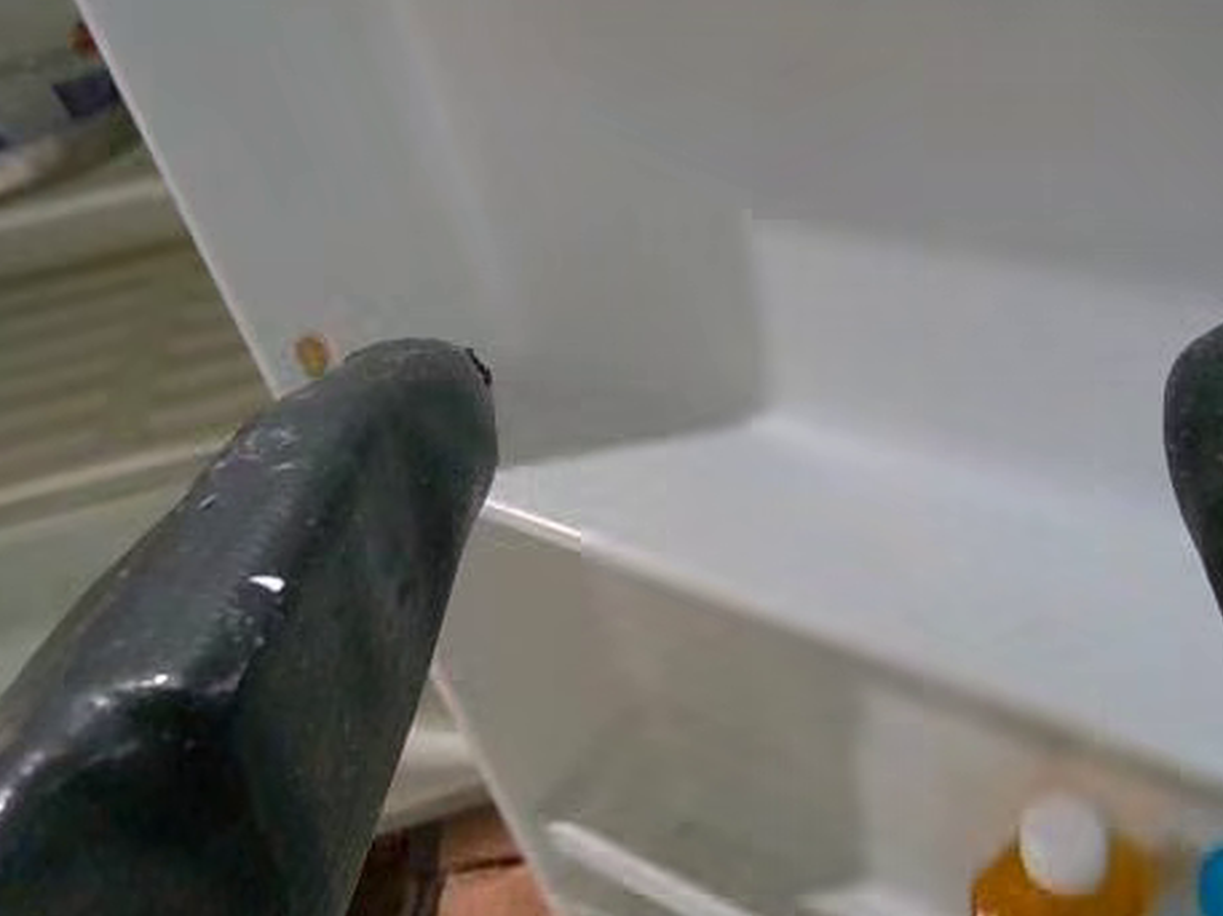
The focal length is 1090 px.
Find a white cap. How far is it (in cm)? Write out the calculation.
Position in the image: (1063, 834)
Edge pixels: (1018, 843), (1109, 843)
Size in pixels = 1109 - 1018 = 91 px
Actual size ≈ 3.3 cm
Distance = focal length × actual size / size in pixels = 1090 × 3.3 / 91 = 39.5 cm
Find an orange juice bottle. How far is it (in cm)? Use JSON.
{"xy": [1063, 898], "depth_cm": 39.3}
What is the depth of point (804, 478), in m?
0.355
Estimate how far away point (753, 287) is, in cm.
34.6
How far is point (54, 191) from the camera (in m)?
0.522
